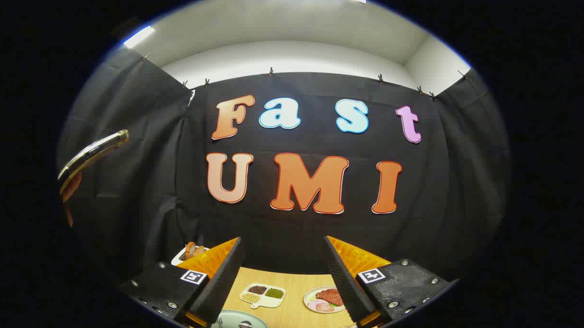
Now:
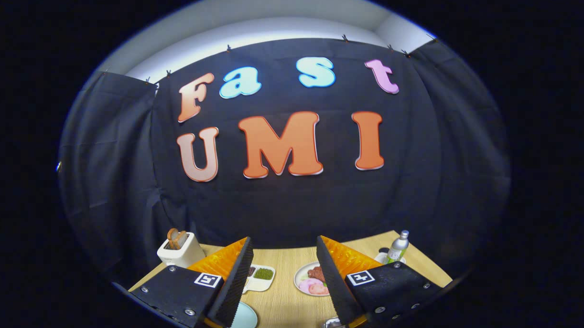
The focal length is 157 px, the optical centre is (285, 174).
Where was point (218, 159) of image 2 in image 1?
[247, 185]
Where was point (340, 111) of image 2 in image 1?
[367, 159]
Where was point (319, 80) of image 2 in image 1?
[353, 125]
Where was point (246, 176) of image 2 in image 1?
[272, 207]
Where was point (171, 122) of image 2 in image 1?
[203, 136]
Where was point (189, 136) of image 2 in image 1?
[221, 156]
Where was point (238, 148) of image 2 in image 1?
[269, 179]
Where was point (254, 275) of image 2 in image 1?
[265, 294]
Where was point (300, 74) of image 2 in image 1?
[338, 117]
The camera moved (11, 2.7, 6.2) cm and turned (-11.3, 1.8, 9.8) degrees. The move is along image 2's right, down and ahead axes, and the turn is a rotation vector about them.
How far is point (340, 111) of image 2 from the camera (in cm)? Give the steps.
Match in image 1: (367, 159)
Lens distortion: too large to triangulate
Depth by eye ≈ 60.5 cm
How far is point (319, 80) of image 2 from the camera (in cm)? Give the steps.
Match in image 1: (353, 125)
Lens distortion: too large to triangulate
Depth by eye ≈ 59.6 cm
